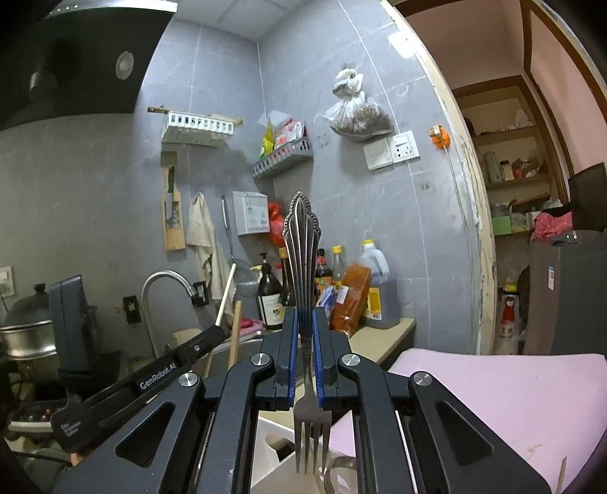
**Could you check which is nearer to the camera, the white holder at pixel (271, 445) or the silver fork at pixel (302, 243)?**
the silver fork

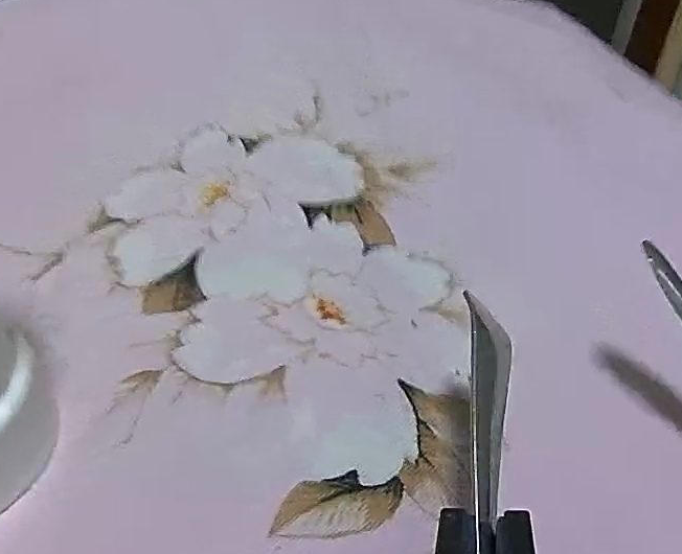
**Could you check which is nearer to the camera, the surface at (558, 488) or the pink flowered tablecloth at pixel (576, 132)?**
the surface at (558, 488)

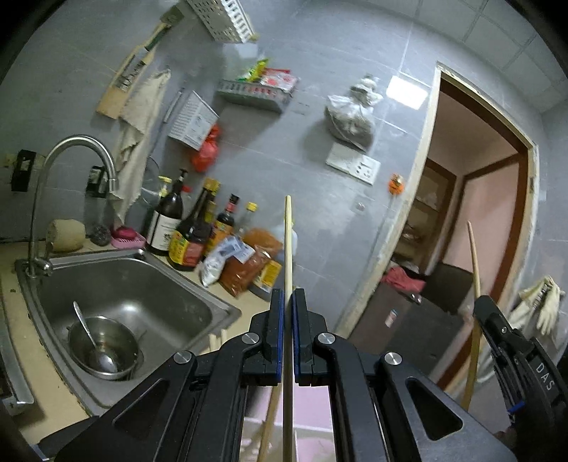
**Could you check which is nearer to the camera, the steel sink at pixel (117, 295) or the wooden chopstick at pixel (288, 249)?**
the wooden chopstick

